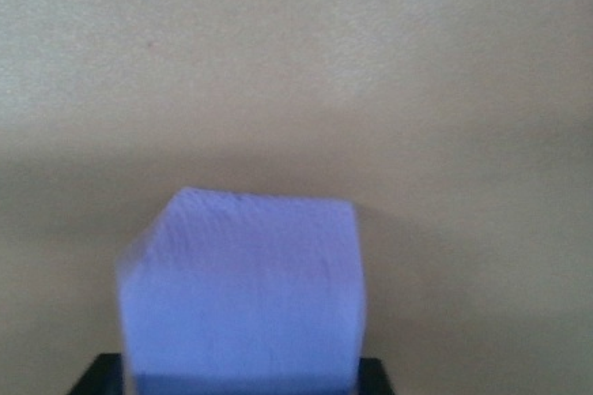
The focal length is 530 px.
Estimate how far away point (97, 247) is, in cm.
19.9
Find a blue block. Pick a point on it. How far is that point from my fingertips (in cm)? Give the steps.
Where the fingertips would meet: pixel (239, 394), depth ~ 16.4 cm
Blue block: pixel (242, 285), depth ~ 13.3 cm
Forward = object depth - fingertip depth = 13.3 - 16.4 = -3.1 cm
Right of the fingertips ~ 0.3 cm
Down from the fingertips ~ -4.0 cm
Total distance = sqrt(forward**2 + right**2 + down**2) = sqrt((-3.1)**2 + 0.3**2 + (-4.0)**2) = 5.1 cm
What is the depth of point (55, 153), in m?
0.188
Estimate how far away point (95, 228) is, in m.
0.197
